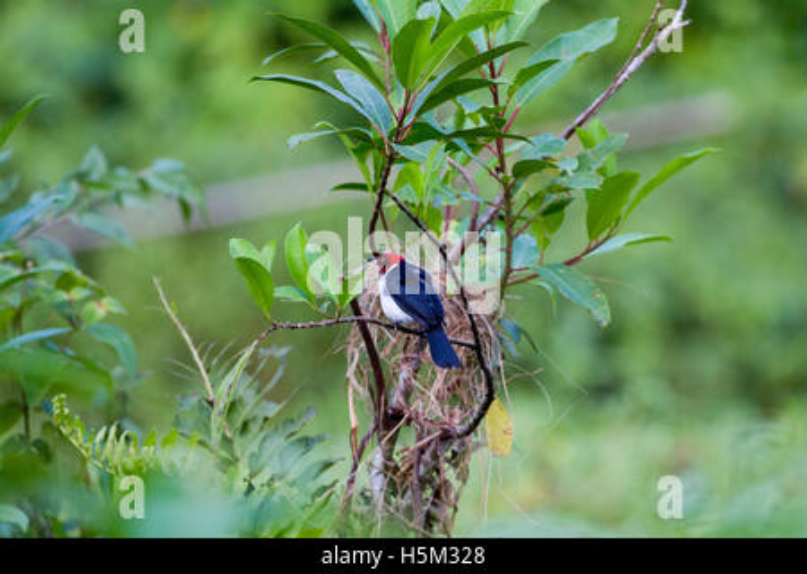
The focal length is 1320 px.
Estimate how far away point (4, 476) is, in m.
1.379
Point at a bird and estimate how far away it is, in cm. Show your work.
Position in the image: (415, 304)
Edges: (381, 253), (456, 366)
Apparent size = √((456 − 381)² + (366 − 253)²) = 136 px
Actual size ≈ 16.1 cm
Depth = focal length × actual size / apparent size = 1320 × 16.1 / 136 = 156.3 cm
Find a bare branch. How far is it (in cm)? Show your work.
Position in the image: (348, 321)
Edges: (266, 329), (472, 343)
Apparent size = √((472 − 266)² + (343 − 329)²) = 206 px
Actual size ≈ 21.4 cm
Depth = focal length × actual size / apparent size = 1320 × 21.4 / 206 = 137.1 cm
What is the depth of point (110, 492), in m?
1.389
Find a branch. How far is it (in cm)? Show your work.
Position in the image: (472, 325)
Edges: (397, 196), (481, 420)
Apparent size = √((481 − 397)² + (420 − 196)²) = 239 px
Actual size ≈ 26.0 cm
Depth = focal length × actual size / apparent size = 1320 × 26.0 / 239 = 143.6 cm
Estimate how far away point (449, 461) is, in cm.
150.0
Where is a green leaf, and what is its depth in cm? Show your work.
Position in the image: (316, 88)
Edges: (255, 76), (381, 128)
Apparent size = √((381 − 255)² + (128 − 76)²) = 136 px
Actual size ≈ 14.0 cm
Depth = focal length × actual size / apparent size = 1320 × 14.0 / 136 = 135.9 cm
